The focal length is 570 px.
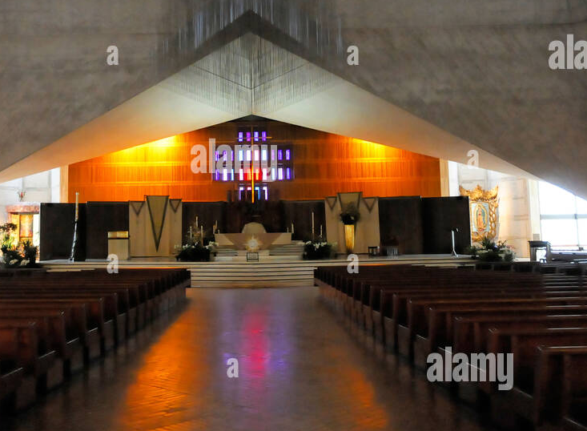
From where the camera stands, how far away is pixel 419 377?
4.35 meters

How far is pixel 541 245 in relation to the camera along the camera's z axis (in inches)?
706

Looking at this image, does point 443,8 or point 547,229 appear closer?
point 443,8

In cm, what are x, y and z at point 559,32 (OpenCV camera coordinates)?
(655, -456, 1486)

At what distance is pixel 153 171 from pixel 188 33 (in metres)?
10.7

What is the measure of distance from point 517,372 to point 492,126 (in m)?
12.2

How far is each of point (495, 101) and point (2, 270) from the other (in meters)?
12.0

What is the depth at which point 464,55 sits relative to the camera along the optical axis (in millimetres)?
14721

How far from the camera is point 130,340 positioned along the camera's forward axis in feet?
19.3

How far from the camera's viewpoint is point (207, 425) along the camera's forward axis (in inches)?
120

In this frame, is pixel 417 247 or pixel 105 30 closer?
pixel 105 30

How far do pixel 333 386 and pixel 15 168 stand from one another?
41.6 ft

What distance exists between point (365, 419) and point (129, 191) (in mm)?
22221

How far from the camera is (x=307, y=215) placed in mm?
24031

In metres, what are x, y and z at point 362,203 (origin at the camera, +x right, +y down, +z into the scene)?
(2.32, -0.44, 20.09)

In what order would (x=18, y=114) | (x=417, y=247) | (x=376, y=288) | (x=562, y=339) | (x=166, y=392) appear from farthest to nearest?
(x=417, y=247) > (x=18, y=114) > (x=376, y=288) > (x=166, y=392) > (x=562, y=339)

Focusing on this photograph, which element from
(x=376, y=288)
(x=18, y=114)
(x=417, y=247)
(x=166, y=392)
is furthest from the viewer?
(x=417, y=247)

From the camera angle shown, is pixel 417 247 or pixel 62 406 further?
pixel 417 247

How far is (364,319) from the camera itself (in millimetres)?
6816

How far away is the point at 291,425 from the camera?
3101 millimetres

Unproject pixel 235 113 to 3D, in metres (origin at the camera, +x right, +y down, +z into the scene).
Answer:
(-2.10, -3.67, 20.34)

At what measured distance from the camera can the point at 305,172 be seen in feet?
82.8

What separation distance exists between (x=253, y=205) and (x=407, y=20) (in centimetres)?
1042
